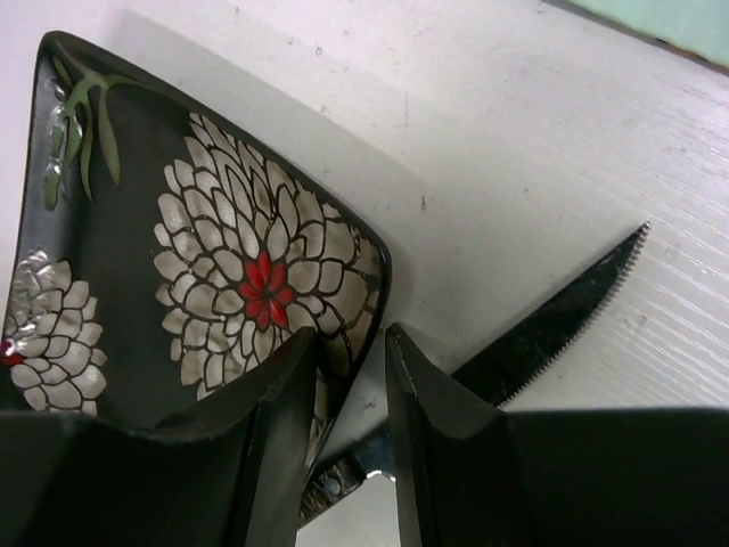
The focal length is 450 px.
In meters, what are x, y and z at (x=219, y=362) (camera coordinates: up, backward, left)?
(-0.036, -0.187, 0.062)

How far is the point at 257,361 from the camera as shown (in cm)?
17.4

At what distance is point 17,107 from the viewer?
0.873ft

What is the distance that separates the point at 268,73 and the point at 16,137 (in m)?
0.21

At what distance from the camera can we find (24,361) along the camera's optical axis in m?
0.24

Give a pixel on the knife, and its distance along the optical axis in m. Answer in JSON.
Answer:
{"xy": [558, 325], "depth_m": 0.123}

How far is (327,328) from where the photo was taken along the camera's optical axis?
0.472 feet

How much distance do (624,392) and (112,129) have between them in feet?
0.69

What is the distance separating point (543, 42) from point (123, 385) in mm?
230

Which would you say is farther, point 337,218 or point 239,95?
point 239,95

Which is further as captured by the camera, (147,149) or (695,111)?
(147,149)

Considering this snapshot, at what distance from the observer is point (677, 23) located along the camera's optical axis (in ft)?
0.33

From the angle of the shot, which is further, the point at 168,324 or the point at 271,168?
the point at 168,324

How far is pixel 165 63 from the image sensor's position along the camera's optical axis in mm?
193

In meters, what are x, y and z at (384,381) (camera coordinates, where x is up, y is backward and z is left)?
(-0.036, -0.155, -0.006)

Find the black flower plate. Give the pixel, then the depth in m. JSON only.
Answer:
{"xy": [170, 262], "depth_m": 0.195}

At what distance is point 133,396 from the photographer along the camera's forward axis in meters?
0.22

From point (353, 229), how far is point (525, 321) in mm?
55

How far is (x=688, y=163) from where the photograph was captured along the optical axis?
10.4cm
